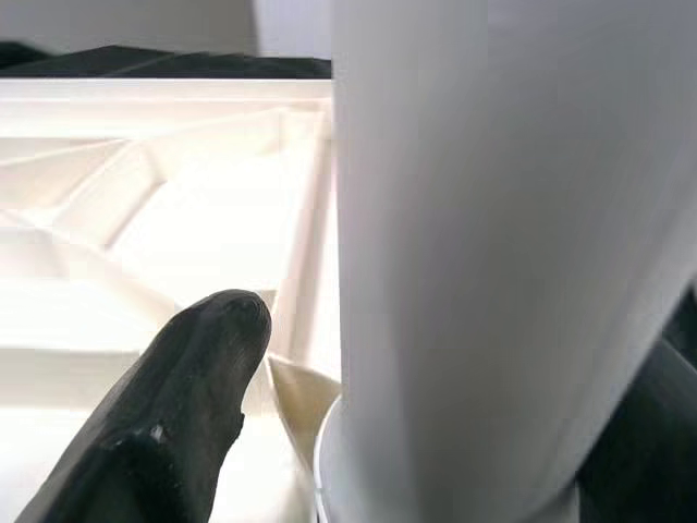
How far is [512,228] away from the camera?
5.0 cm

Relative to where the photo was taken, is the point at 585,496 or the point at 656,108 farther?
the point at 585,496

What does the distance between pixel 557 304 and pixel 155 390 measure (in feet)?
0.18

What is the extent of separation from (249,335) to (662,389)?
0.222 feet

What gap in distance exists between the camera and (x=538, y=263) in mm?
51

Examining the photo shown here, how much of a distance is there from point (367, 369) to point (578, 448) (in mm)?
32

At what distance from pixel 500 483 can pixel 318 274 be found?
0.10 m

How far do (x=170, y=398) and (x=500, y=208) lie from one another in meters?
0.05

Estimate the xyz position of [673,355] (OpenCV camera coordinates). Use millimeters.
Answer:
(47, 14, 64)

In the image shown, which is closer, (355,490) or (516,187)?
(516,187)

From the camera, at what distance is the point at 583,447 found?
6.3 cm

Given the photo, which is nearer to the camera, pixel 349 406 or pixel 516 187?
pixel 516 187

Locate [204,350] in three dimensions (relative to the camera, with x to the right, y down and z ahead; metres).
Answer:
(-0.023, 0.015, 0.070)

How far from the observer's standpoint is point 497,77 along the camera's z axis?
0.04 metres

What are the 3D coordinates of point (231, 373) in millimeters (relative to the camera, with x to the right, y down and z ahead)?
(-20, 20, 75)

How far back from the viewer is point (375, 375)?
2.51 inches

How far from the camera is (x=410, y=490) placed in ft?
0.22

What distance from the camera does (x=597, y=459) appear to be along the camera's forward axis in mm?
63

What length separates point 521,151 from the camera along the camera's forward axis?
46 mm

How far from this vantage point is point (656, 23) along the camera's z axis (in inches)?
1.51
